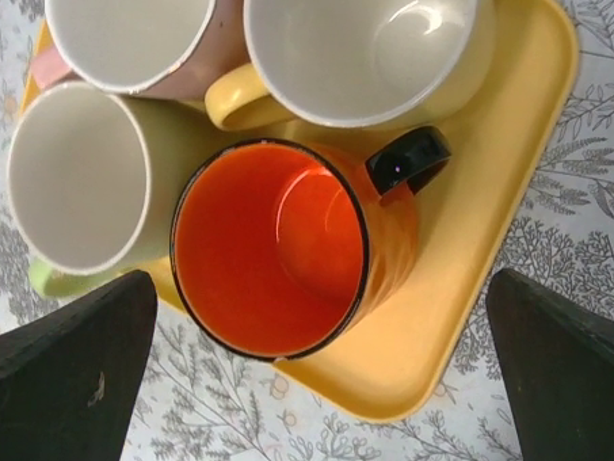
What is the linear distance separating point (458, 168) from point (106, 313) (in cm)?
20.1

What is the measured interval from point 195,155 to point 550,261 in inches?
6.59

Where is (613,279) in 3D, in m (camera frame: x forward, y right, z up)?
(0.257, 0.136, -0.022)

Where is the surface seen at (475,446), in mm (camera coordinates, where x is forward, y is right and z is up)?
(290, 83, -107)

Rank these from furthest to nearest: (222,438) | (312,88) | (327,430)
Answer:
(222,438) → (327,430) → (312,88)

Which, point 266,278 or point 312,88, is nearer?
point 312,88

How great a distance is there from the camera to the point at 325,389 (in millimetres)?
313

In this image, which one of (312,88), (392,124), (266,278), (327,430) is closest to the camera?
(392,124)

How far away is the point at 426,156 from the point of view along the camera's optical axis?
21.9 cm

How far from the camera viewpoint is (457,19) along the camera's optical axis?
0.27 meters

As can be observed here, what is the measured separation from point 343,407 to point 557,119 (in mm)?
175

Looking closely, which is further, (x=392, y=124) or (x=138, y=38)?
(x=138, y=38)

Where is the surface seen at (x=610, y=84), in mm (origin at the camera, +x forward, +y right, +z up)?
(249, 133, 64)

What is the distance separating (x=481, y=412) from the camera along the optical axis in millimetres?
287

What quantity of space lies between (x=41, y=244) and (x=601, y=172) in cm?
24.9

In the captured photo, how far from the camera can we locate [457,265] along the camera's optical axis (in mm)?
283

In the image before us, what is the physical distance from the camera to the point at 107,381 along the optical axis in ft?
0.39

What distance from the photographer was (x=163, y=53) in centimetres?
22.7

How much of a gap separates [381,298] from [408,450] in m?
0.10

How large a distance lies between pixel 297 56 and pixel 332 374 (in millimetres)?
172

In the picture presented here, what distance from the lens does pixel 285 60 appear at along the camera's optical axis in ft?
0.70

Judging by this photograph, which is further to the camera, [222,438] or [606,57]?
[222,438]

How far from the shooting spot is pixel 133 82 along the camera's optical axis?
0.723ft
